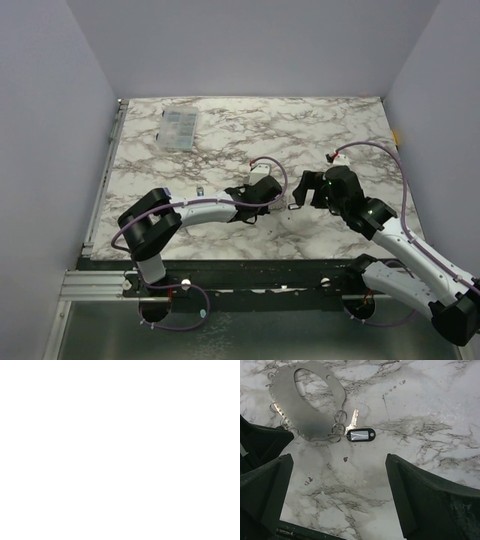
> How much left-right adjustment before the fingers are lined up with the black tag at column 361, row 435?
1.3in right
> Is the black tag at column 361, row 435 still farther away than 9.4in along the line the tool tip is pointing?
no
